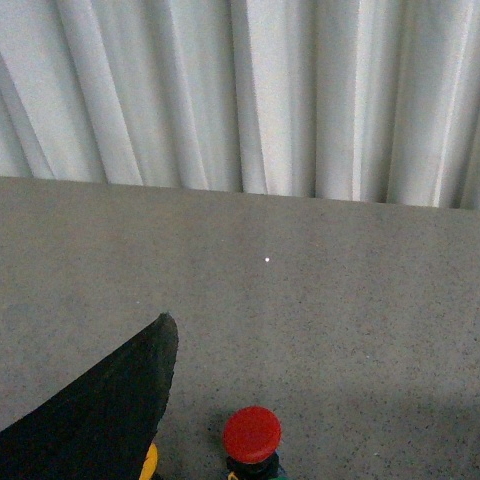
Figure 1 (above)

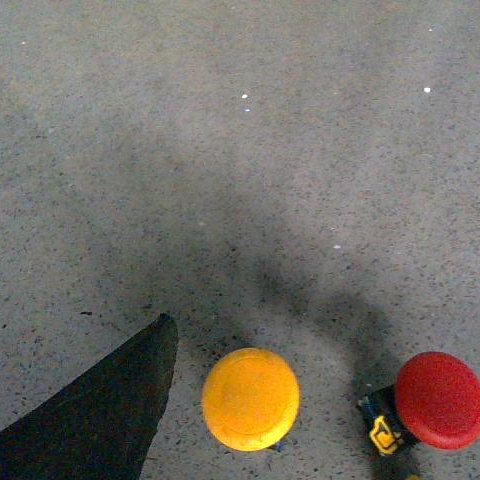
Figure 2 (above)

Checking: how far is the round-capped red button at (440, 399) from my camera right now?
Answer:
About 6.2 inches
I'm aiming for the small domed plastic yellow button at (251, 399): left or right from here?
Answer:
Left
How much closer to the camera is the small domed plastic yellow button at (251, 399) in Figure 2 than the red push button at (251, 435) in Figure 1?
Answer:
4.2 inches
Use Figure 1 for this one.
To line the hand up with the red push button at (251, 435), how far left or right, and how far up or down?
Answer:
Left by 1.6 inches, then down by 6.4 inches
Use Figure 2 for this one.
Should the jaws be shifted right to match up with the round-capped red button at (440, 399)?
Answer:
Yes
